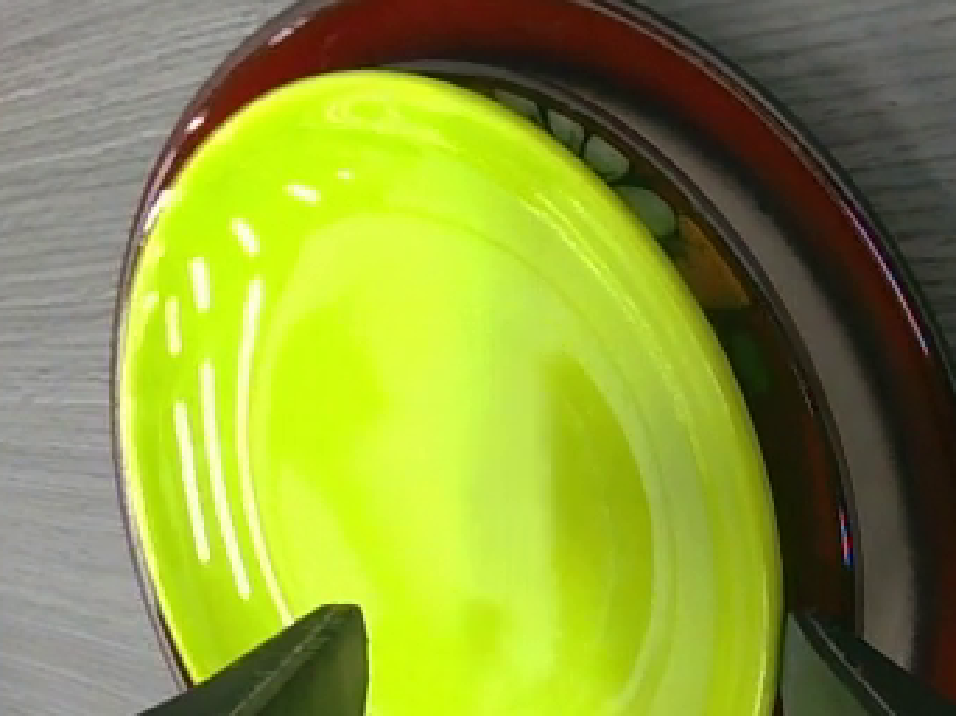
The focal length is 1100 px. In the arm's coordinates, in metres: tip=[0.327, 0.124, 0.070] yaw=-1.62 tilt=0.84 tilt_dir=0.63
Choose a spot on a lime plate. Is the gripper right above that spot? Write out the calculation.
Lime plate: pixel (445, 476)
Spot straight below the gripper: (645, 595)
Offset right in the image ≈ -0.041 m
Offset up in the image ≈ 0.013 m
Image right, in the arm's axes = (cos(yaw), sin(yaw)) = (cos(-1.62), sin(-1.62)) = (-0.049, -0.999)
Image up, in the arm's axes = (-sin(yaw), cos(yaw)) = (0.999, -0.049)
Move = offset right × image right + offset up × image up = -0.041 × (-0.049, -0.999) + 0.013 × (0.999, -0.049) = (0.015, 0.040) m
Target = tip + move = (0.327, 0.124) + (0.015, 0.040) = (0.342, 0.164) m
Length of the move = √(0.015² + 0.040²) = 0.043 m
Lined up (within 0.02 m)? 0.043 ≥ 0.02, so no
